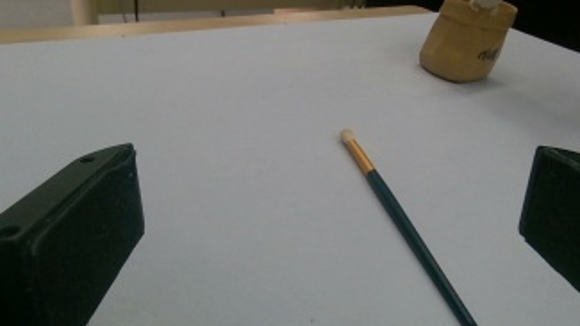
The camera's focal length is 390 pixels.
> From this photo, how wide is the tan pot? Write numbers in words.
Seven centimetres.
